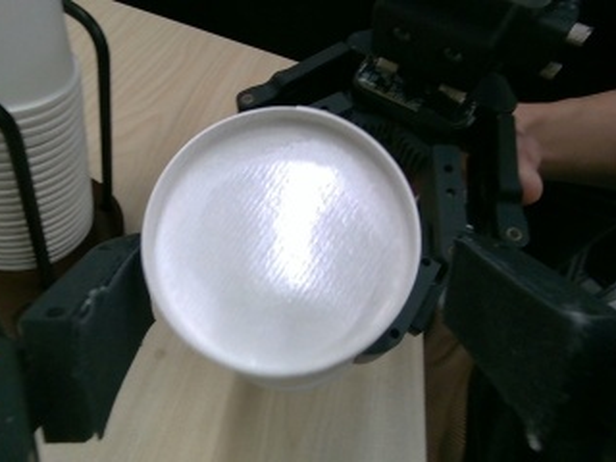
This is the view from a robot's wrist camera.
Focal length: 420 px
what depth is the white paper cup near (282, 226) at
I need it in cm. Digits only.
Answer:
8.8
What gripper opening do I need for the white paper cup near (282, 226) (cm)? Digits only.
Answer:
5.6
